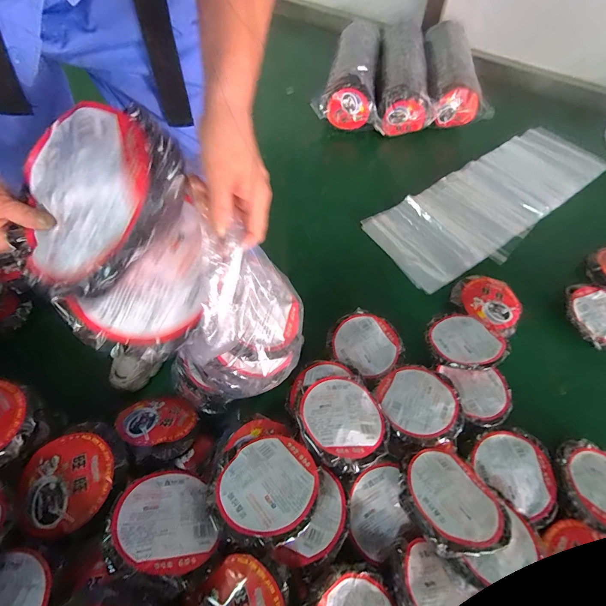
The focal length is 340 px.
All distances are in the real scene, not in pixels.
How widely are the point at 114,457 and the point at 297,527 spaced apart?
315 mm

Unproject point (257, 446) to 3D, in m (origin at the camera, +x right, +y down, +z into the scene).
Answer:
(-0.076, 0.242, 0.565)

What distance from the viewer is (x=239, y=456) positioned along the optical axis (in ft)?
1.81

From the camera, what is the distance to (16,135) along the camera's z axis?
1.205 feet

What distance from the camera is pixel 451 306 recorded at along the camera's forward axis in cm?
86.7

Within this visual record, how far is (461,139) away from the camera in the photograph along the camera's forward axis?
1.25m

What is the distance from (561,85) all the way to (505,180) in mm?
707

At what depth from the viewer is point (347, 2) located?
1585 millimetres

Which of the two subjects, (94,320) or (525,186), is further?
(525,186)

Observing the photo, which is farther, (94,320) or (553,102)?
(553,102)

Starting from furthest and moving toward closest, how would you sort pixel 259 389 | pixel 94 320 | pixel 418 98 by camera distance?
pixel 418 98, pixel 259 389, pixel 94 320

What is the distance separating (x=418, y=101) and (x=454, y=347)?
2.832 feet

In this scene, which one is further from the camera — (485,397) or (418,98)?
(418,98)

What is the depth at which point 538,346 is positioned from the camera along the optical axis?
95.0 cm

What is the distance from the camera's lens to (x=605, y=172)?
3.792 feet

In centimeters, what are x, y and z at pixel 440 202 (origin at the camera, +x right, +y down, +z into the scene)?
(44.8, -32.6, 108.8)

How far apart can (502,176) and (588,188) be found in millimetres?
304

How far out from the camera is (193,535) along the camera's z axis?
0.47 metres

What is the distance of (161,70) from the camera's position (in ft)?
1.21

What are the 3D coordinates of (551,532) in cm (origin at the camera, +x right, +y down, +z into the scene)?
(45.5, 42.1, 61.4)

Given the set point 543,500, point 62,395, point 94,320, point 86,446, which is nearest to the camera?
point 94,320

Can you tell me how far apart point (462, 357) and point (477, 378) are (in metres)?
0.07

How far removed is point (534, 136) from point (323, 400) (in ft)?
4.31
